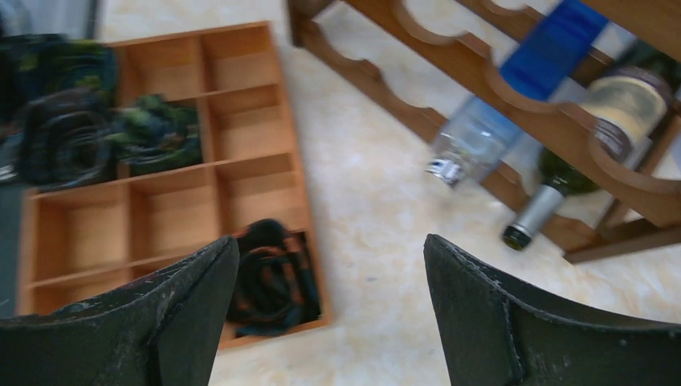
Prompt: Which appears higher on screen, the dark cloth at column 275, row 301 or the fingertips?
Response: the fingertips

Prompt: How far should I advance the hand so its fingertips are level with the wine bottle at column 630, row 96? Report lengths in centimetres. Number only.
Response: 22

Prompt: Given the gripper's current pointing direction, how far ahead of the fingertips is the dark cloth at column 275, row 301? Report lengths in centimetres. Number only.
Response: 5

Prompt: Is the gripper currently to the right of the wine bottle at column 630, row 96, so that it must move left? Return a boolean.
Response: false

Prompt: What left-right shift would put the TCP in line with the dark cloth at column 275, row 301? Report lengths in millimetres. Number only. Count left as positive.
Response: 53

